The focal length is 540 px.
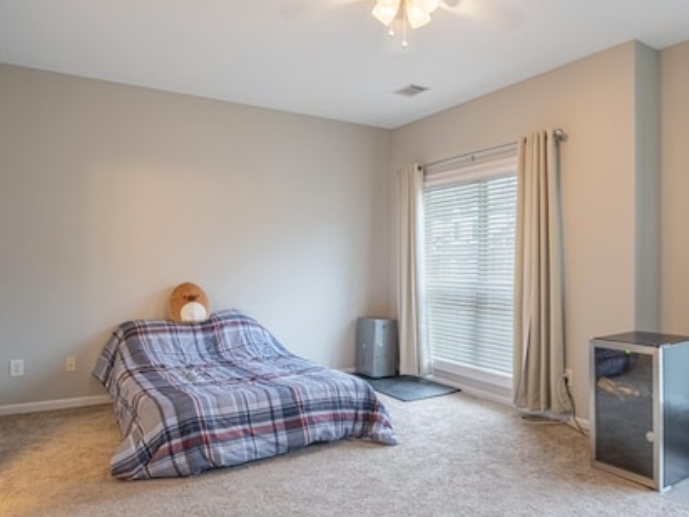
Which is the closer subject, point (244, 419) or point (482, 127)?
point (244, 419)

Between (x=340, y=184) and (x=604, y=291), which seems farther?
(x=340, y=184)

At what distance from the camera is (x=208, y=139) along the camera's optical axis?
16.1ft

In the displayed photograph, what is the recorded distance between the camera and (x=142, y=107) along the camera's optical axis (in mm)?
4705

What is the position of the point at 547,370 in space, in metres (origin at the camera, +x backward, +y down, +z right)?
(-3.81, 0.83, 1.50)

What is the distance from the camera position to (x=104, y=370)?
4439 mm

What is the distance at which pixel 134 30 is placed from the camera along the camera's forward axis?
3.56 m

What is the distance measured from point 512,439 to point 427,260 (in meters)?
2.20

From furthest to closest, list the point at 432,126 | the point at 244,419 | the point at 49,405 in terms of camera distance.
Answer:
the point at 432,126 > the point at 49,405 > the point at 244,419

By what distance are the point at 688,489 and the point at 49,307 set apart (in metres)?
4.50

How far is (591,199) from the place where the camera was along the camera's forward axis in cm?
358

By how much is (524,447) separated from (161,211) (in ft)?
11.3

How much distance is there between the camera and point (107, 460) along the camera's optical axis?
3290 millimetres

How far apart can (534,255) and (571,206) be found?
0.43 m

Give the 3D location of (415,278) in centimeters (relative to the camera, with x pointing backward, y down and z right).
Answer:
(-523, 20, 71)

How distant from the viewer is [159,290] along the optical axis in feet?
15.5

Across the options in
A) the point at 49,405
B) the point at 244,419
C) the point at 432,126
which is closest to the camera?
the point at 244,419

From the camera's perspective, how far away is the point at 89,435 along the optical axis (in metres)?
3.75

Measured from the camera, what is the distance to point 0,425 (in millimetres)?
3981

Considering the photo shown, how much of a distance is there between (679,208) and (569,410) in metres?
1.57

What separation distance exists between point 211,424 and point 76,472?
78 cm

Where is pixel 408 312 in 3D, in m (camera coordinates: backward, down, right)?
(-5.28, 0.54, 0.65)

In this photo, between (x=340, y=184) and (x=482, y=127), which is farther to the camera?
(x=340, y=184)
